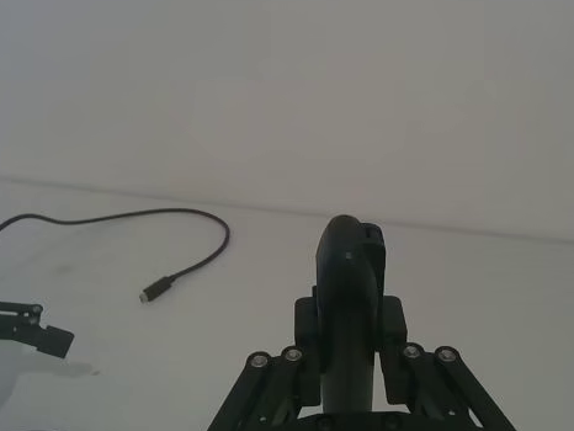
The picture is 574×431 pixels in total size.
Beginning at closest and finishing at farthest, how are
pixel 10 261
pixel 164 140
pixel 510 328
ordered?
pixel 510 328 < pixel 10 261 < pixel 164 140

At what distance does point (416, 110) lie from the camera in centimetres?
46.9

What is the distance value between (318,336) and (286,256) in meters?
0.293

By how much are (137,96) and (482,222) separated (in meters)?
0.392

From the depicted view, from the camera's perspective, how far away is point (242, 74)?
49.1cm

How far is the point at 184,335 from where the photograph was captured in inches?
14.19

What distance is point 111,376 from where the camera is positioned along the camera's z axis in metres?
0.330

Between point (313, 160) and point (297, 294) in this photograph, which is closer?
point (297, 294)

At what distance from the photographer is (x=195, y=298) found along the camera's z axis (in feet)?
1.297

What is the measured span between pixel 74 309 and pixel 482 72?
406 millimetres

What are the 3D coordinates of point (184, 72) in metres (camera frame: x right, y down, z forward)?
(-0.104, -0.146, 0.503)

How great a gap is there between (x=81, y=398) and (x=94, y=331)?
0.193 ft

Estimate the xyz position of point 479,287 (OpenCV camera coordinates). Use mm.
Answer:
(167, 62, 405)

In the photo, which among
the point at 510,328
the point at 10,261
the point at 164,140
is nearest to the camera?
the point at 510,328

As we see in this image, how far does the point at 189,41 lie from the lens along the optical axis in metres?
0.486

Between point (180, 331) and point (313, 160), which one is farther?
point (313, 160)

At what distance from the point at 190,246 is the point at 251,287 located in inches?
3.45

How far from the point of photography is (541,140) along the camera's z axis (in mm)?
456

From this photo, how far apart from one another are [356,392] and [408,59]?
14.52 inches

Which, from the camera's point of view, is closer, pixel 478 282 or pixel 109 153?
pixel 478 282

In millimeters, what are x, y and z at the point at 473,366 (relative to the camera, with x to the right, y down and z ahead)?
(132, 107, 330)

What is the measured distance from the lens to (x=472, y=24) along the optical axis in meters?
0.418

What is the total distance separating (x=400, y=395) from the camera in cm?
14.3
